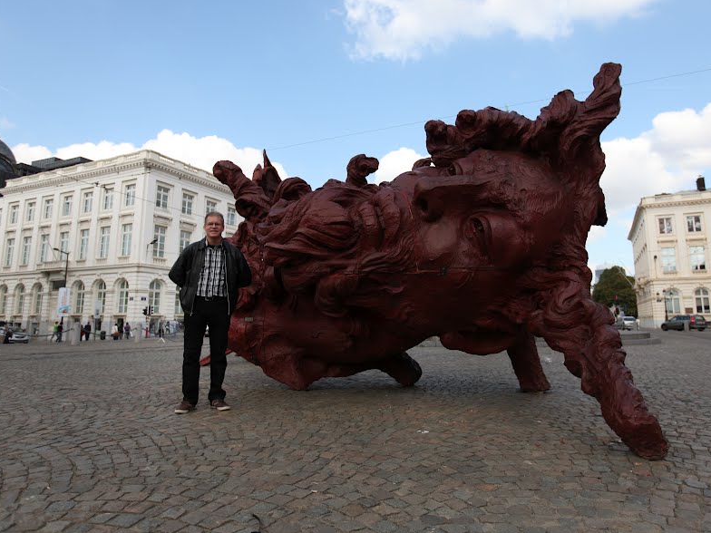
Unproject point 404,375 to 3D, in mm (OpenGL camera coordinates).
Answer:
(622, -1356, -6229)

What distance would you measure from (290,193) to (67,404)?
313cm

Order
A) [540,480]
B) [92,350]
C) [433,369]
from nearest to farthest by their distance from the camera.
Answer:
[540,480] < [433,369] < [92,350]

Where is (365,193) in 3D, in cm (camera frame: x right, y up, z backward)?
(11, 73, -490)

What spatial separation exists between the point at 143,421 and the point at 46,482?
1.46m

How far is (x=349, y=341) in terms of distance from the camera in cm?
521

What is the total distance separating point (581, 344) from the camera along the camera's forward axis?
12.6 ft

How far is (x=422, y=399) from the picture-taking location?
534 centimetres

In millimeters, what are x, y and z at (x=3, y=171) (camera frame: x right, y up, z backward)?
(-38791, 10513, -55777)

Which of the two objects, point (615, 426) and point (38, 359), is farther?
point (38, 359)

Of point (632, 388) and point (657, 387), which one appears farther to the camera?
point (657, 387)

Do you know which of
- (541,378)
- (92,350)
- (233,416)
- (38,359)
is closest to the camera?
(233,416)

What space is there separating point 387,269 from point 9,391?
492cm

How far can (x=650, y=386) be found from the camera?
6.37m

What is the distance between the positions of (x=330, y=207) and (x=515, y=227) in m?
1.68

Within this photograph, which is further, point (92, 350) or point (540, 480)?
point (92, 350)

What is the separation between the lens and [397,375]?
6224 millimetres

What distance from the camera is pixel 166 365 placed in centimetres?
977

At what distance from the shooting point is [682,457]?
329 cm

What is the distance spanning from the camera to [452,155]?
4770mm

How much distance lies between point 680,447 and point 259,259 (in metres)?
4.41

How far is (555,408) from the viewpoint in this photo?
190 inches

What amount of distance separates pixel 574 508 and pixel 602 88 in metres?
3.37
